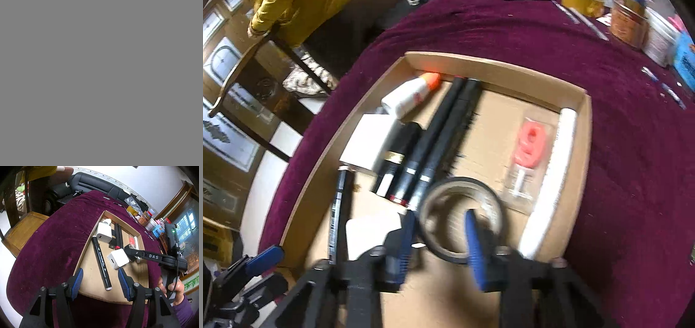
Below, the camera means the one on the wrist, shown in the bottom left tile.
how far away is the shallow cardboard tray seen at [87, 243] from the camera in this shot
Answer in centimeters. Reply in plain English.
The shallow cardboard tray seen at [87, 243] has a depth from the camera of 16.8 cm.
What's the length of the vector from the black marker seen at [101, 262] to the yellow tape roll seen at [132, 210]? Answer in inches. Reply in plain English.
The black marker seen at [101, 262] and the yellow tape roll seen at [132, 210] sit about 22.9 in from each other.
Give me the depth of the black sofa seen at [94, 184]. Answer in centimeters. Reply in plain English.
The z-distance from the camera to the black sofa seen at [94, 184] is 100.9 cm.
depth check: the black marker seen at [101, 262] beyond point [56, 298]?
yes
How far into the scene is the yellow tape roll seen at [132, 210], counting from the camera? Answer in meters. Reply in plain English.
The yellow tape roll seen at [132, 210] is at a depth of 0.537 m.
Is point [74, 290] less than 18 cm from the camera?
yes
